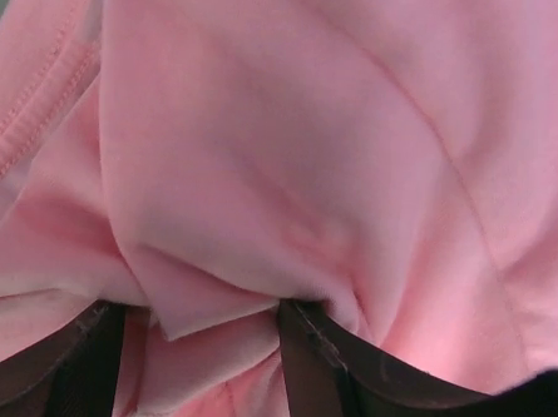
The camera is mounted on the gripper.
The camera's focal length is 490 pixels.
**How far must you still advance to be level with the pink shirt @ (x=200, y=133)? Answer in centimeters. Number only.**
1.7

